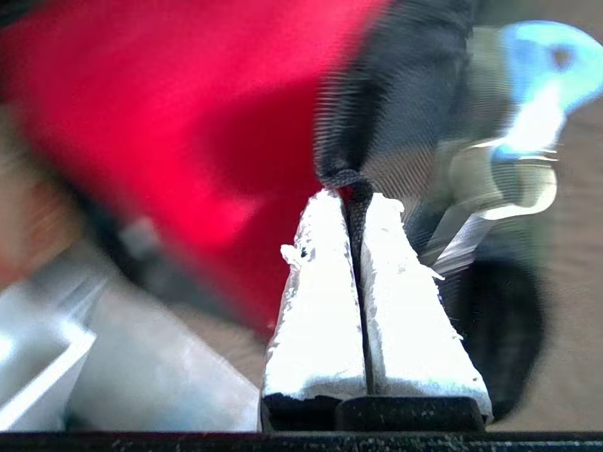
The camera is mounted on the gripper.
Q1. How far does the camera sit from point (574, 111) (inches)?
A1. 10.1 inches or so.

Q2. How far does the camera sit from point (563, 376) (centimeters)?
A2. It's roughly 37.9 centimeters from the lens.

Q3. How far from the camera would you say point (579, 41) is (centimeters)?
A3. Around 23.5 centimeters.

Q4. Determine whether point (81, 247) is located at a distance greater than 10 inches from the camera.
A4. yes

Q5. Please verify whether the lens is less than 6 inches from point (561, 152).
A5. no

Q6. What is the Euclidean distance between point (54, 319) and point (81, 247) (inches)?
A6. Close to 5.8 inches.

